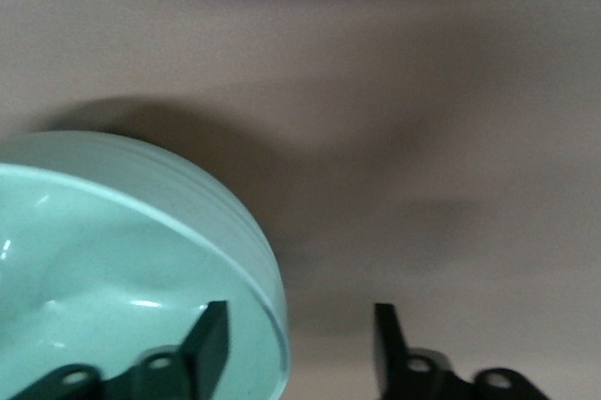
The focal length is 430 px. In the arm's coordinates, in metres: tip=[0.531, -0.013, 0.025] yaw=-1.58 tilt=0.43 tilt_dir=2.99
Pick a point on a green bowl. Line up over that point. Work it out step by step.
Green bowl: pixel (106, 239)
Where the gripper would land: (310, 266)
Error right in the picture ~ -0.080 m
Error up in the picture ~ 0.023 m
Picture right, in the arm's axes = (cos(yaw), sin(yaw)) = (cos(-1.58), sin(-1.58)) = (-0.009, -1.000)
Picture up, in the arm's axes = (-sin(yaw), cos(yaw)) = (1.000, -0.009)
Move = error right * picture right + error up * picture up = -0.080 * (-0.009, -1.000) + 0.023 * (1.000, -0.009) = (0.024, 0.080) m
New position = tip + move = (0.531, -0.013) + (0.024, 0.080) = (0.555, 0.067) m
Distance to move = sqrt(0.024**2 + 0.080**2) = 0.084 m
Already lined up (within 0.02 m)? 0.084 >= 0.02, so no
